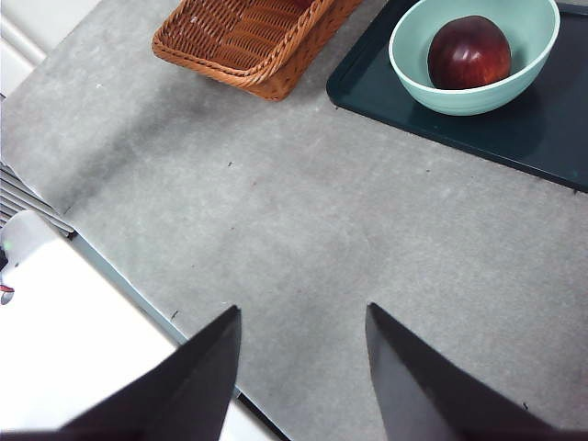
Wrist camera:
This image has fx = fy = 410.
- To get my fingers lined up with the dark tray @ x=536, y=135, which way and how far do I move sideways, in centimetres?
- Roughly 17.8 cm right for the dark tray @ x=536, y=135.
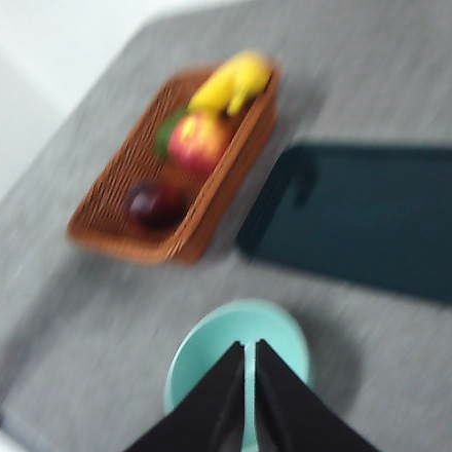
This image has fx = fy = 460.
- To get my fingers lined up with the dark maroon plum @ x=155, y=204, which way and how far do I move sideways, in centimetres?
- Roughly 10.4 cm left for the dark maroon plum @ x=155, y=204.
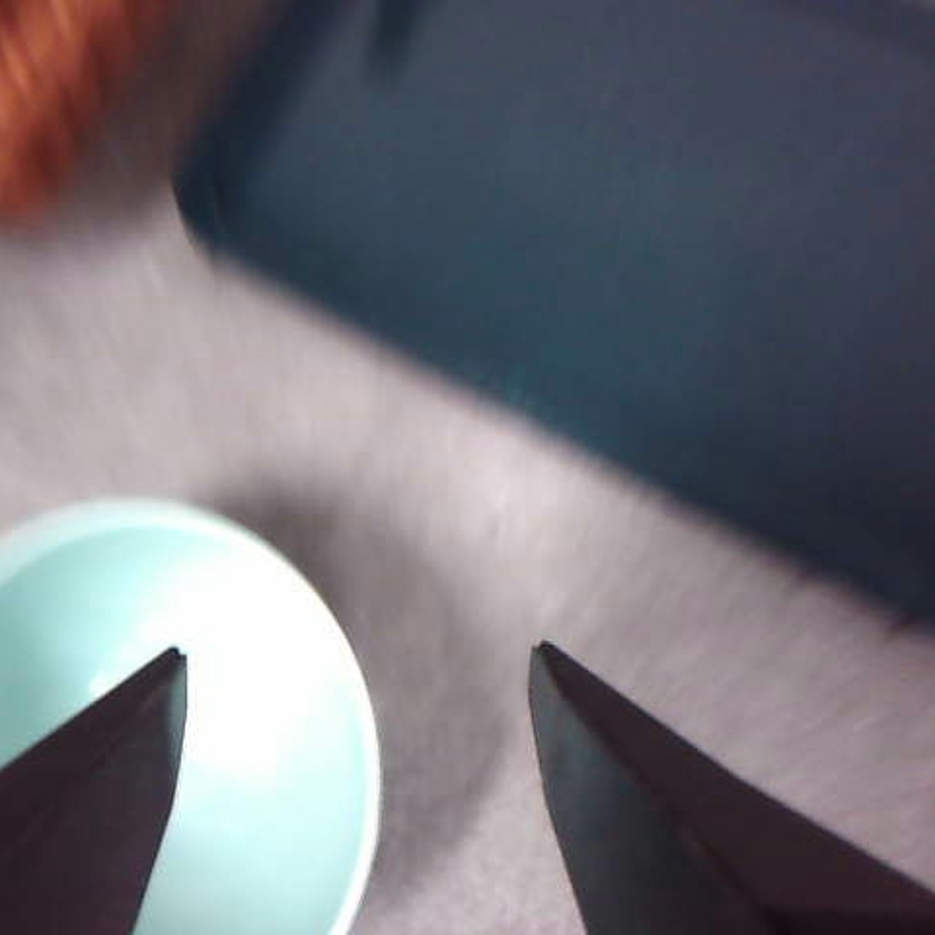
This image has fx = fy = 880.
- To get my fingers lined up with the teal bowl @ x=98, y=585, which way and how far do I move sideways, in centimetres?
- Roughly 6.9 cm left for the teal bowl @ x=98, y=585.
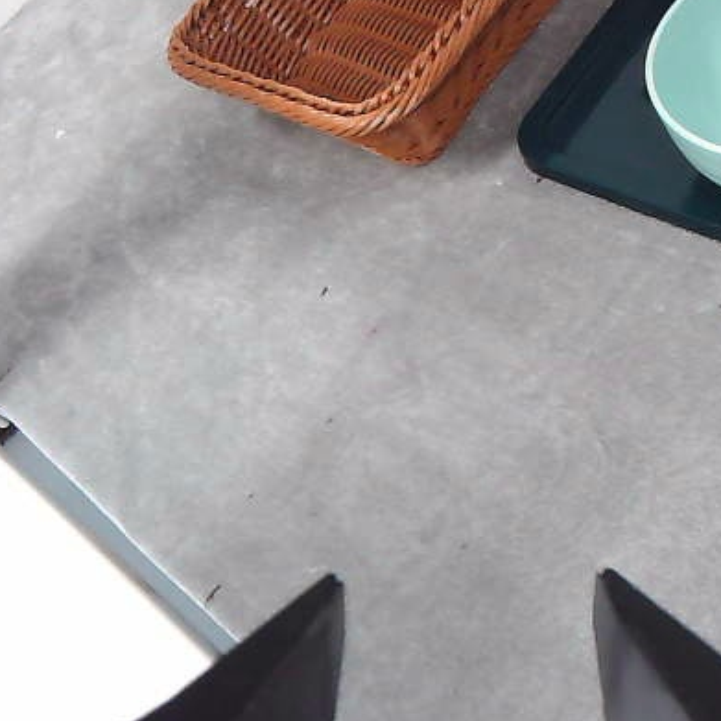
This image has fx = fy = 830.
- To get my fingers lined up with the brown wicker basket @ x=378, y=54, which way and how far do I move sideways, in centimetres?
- Roughly 5.0 cm left for the brown wicker basket @ x=378, y=54.
